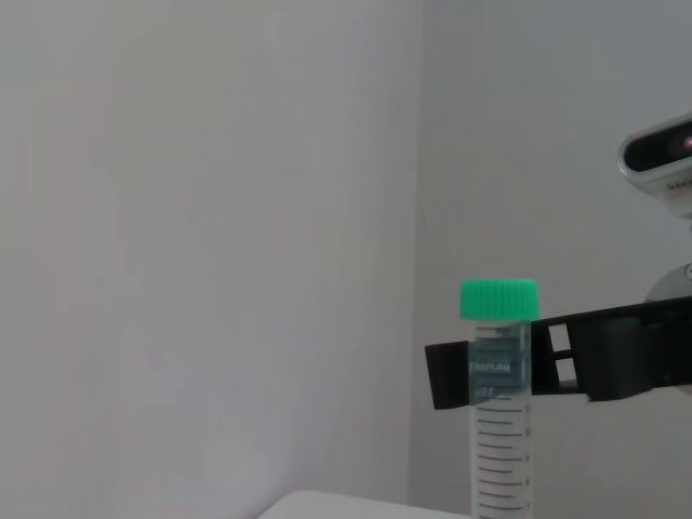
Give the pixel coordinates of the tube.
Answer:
(498, 431)

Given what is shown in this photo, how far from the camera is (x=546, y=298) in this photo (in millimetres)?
963
